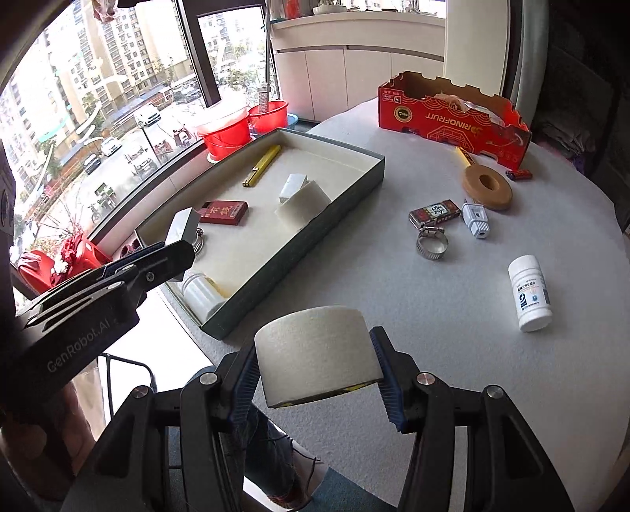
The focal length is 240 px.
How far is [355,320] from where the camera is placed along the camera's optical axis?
8.8cm

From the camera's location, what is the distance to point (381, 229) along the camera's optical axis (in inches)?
10.26

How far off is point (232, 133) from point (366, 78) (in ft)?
2.680

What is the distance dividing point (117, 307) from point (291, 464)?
61.2cm

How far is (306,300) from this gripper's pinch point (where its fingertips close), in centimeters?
9.5

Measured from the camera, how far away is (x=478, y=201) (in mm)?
265

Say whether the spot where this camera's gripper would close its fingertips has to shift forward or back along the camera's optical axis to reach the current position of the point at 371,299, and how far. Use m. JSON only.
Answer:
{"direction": "forward", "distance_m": 0.087}

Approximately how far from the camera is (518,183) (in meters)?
0.292

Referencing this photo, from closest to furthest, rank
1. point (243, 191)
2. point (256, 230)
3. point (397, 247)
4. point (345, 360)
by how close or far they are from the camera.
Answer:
1. point (345, 360)
2. point (397, 247)
3. point (256, 230)
4. point (243, 191)

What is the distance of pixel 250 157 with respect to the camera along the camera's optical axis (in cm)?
35.5

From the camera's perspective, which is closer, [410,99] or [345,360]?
[345,360]

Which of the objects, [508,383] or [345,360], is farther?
[508,383]

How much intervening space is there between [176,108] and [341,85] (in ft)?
3.463

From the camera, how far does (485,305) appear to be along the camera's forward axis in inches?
7.71

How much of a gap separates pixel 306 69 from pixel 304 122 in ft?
1.563

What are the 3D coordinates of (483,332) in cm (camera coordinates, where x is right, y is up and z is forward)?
(15.4, -5.9, 18.2)

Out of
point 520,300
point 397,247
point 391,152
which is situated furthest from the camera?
point 391,152

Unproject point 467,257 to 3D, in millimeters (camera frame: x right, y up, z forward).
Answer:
(163, 13, 228)

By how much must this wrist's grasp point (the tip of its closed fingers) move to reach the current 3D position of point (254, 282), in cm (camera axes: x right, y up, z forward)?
(-5.5, 2.5, 7.4)

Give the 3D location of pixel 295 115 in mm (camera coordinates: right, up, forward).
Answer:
(-160, 1093, 1479)

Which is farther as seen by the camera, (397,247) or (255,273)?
(397,247)

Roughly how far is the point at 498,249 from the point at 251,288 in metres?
0.274

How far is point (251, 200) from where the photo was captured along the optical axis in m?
0.303

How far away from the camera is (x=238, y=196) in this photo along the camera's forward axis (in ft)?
1.024

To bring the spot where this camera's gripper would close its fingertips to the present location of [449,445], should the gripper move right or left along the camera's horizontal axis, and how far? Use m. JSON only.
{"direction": "right", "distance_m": 0.033}

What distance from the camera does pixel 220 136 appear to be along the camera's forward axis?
114.7 centimetres

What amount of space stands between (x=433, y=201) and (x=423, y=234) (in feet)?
0.231
